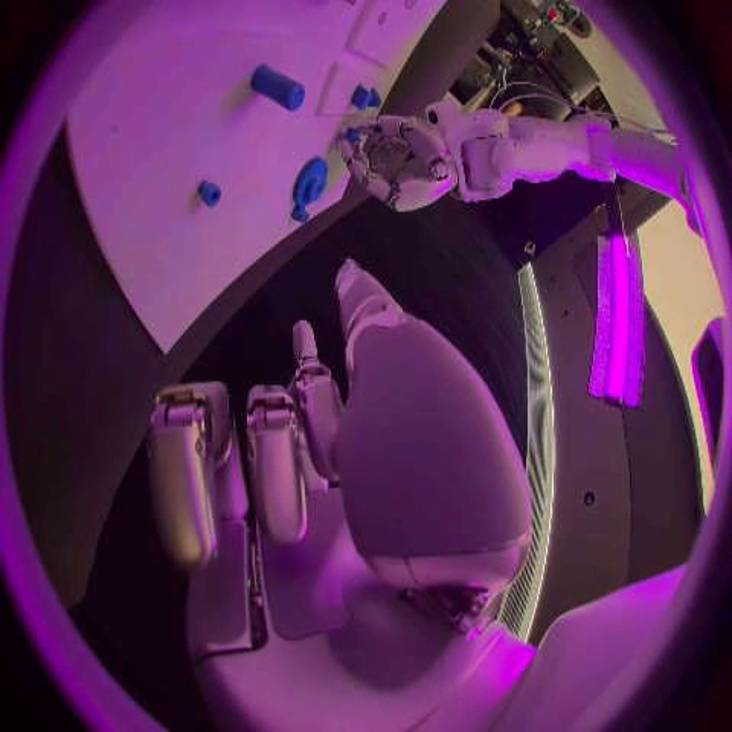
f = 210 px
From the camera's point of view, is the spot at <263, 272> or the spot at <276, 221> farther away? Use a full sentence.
Between the spot at <276, 221> and the spot at <263, 272>, the object deeper in the scene is the spot at <263, 272>.

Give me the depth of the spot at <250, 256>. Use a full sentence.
Looking through the camera, the spot at <250, 256> is about 23.5 cm away.

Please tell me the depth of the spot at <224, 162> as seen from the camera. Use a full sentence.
From where the picture was taken, the spot at <224, 162> is about 11.0 cm away.

